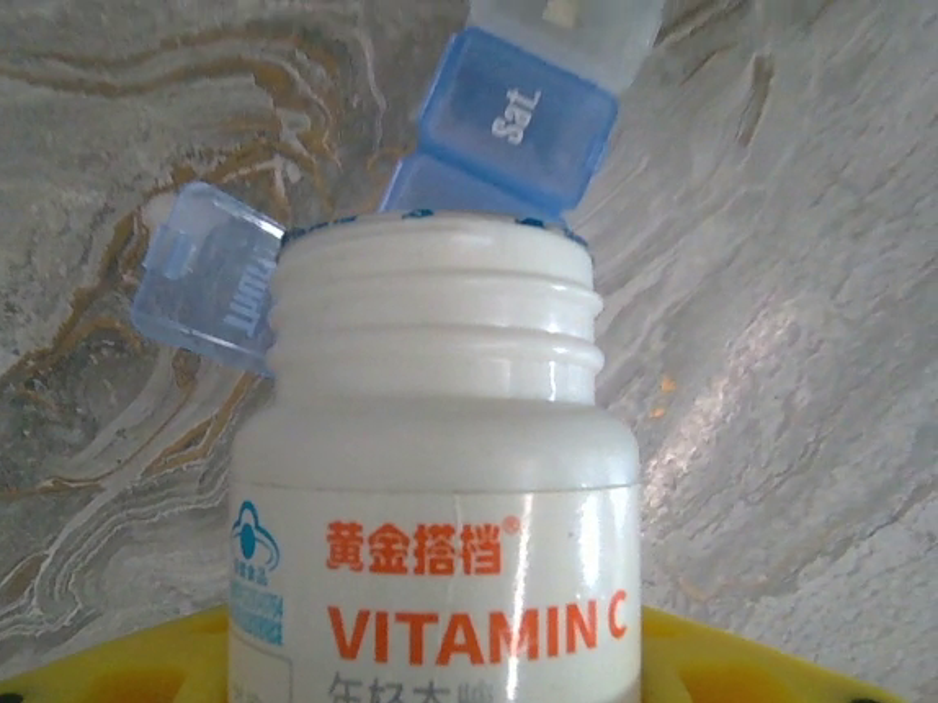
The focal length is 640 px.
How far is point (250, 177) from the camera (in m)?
0.154
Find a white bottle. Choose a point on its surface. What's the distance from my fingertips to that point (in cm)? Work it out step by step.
Where the fingertips would meet: at (432, 634), depth ≈ 9.3 cm
White bottle: at (435, 592), depth ≈ 5.4 cm
Forward = object depth − fingertip depth = 5.4 − 9.3 = -3.9 cm
Right of the fingertips ≈ 0.0 cm
Down from the fingertips ≈ -1.8 cm
Straight-line distance = √(forward² + right² + down²) = √((-3.9)² + 0.0² + (-1.8)²) = 4.3 cm
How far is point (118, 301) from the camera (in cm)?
15.3
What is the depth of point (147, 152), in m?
0.152
